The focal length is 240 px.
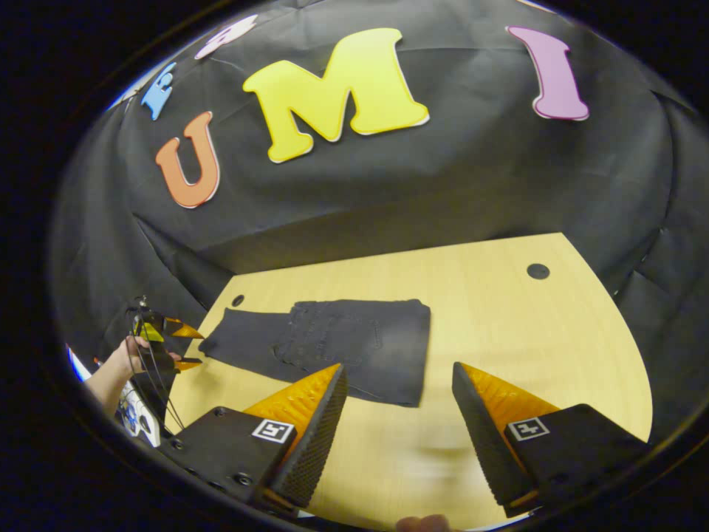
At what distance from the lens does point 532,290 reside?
398 millimetres

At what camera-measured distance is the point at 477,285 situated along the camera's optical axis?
47.1cm

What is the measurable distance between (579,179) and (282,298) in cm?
89.8

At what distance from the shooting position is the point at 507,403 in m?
0.078

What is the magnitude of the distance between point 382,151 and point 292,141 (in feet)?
0.676

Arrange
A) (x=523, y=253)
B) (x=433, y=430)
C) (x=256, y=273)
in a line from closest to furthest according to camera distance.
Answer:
(x=433, y=430), (x=523, y=253), (x=256, y=273)

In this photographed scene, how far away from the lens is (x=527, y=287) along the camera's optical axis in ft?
1.343

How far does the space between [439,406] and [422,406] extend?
0.026m

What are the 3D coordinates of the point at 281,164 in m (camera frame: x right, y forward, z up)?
(-0.186, 0.508, 0.271)

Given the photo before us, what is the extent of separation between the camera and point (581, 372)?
0.215 meters

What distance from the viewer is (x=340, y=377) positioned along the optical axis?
0.440ft

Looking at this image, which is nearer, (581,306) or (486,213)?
(581,306)

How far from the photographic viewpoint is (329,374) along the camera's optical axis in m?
0.135

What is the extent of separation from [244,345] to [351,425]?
386 millimetres

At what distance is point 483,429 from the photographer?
68 millimetres

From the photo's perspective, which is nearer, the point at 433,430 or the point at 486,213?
the point at 433,430

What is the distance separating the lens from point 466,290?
0.472 meters

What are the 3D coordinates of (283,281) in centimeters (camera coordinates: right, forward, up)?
(-23.7, 76.3, -5.7)

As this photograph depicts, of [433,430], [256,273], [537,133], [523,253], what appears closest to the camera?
[433,430]

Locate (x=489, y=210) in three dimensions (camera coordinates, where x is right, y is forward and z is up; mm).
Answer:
(316, 493, 154)

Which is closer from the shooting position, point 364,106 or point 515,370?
point 515,370

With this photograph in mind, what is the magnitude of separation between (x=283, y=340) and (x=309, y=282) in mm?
255

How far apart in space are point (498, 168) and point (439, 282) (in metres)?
0.329
